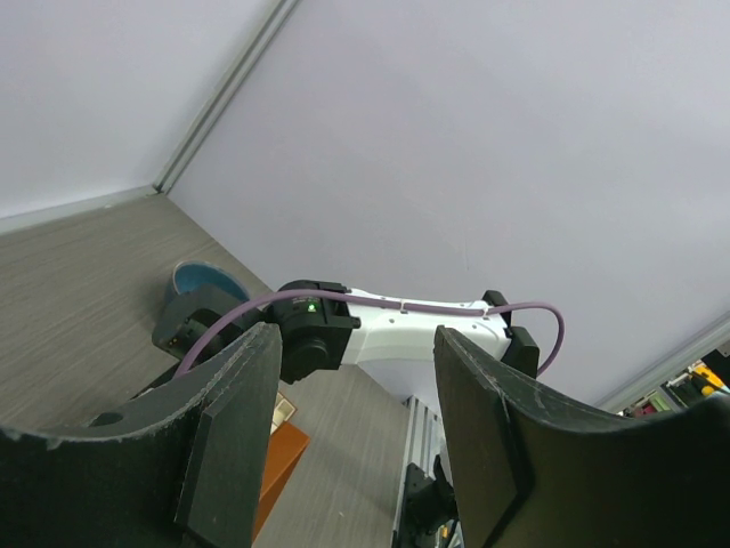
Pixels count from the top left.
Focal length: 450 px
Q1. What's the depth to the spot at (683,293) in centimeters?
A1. 83.8 centimetres

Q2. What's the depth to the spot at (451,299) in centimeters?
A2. 93.0 centimetres

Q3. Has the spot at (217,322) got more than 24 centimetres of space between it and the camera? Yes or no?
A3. yes

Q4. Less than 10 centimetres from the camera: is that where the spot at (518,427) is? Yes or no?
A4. yes

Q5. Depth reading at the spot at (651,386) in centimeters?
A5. 88.9 centimetres

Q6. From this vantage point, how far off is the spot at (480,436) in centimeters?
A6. 9.2 centimetres

